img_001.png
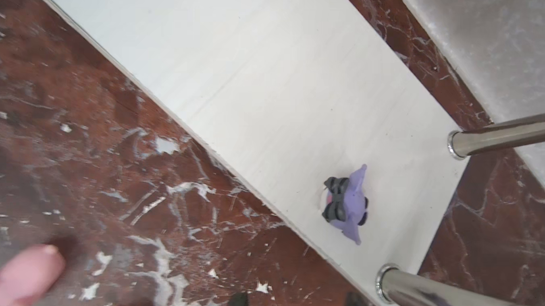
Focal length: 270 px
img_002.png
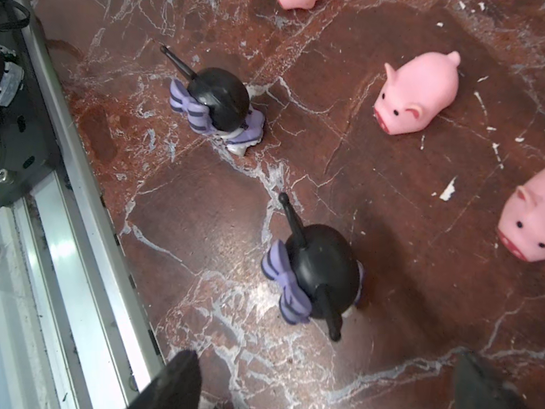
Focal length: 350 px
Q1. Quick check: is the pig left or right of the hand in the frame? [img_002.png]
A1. Right.

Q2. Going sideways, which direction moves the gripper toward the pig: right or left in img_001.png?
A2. Left.

